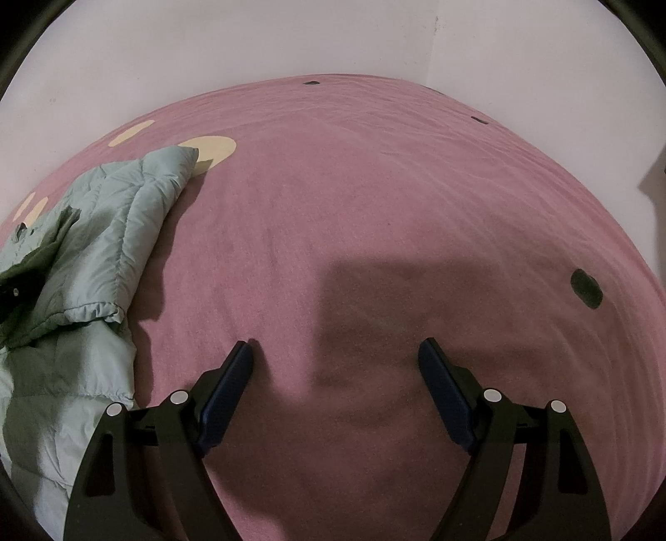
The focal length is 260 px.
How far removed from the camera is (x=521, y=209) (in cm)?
19.4

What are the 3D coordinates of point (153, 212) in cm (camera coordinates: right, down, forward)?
(-12.5, -4.7, 13.9)

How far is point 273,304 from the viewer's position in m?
0.13

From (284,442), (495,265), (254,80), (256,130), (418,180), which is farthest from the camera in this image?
(254,80)

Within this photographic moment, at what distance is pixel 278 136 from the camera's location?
0.813 feet

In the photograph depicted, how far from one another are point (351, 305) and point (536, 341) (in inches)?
4.62

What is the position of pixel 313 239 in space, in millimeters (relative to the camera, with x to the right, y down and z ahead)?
(-14, -25, 157)

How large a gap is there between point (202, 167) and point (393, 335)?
0.752 feet

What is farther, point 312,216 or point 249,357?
point 312,216

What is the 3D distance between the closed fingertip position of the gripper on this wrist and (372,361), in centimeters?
2.3

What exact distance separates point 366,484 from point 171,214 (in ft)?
0.71

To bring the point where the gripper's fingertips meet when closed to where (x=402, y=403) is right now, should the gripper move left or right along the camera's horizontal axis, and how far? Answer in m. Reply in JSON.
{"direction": "right", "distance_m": 0.029}

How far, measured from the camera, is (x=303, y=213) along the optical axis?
171mm

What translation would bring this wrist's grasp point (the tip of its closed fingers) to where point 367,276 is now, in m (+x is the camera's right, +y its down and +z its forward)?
(0.017, -0.039, 0.012)

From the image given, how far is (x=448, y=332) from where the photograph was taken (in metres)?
0.12

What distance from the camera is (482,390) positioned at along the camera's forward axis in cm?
7.2

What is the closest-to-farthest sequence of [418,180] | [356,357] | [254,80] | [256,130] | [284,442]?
[284,442], [356,357], [418,180], [256,130], [254,80]

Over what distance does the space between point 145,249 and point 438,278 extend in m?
0.18

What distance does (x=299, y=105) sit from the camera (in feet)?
1.06

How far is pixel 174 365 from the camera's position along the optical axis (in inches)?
4.13

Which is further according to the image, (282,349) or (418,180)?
(418,180)

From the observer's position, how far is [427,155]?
237mm

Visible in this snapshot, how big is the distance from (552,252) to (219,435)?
25.7 centimetres

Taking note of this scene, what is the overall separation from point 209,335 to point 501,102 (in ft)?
2.40

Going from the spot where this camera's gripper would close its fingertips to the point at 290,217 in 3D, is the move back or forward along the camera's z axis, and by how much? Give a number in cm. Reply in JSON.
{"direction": "forward", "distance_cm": 4.0}

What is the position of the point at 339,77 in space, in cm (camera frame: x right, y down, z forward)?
(1.1, -49.7, 48.4)

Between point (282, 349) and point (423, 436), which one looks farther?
point (282, 349)
